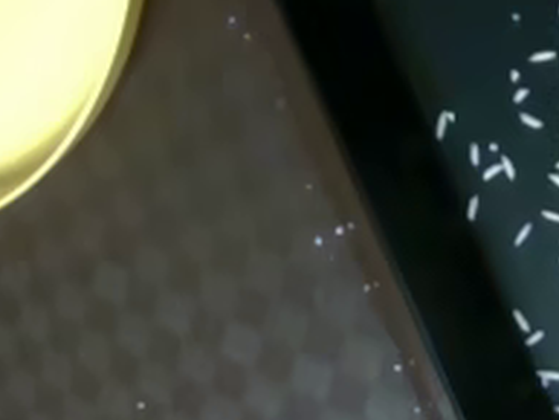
Quick one: depth of the spot at pixel (545,207), in metres?
0.246

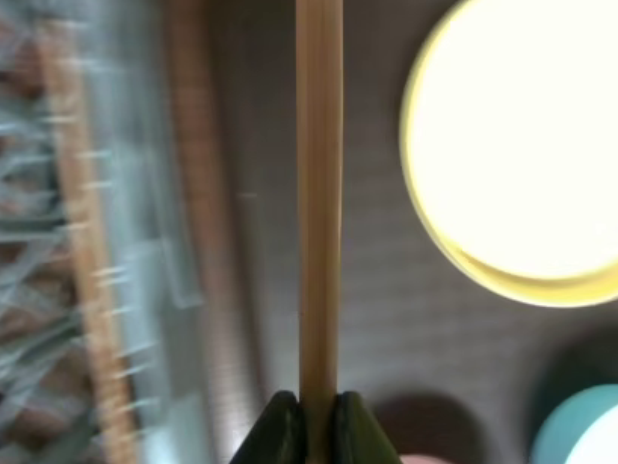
Quick one: depth of the spot at pixel (27,157), in metres?
0.250

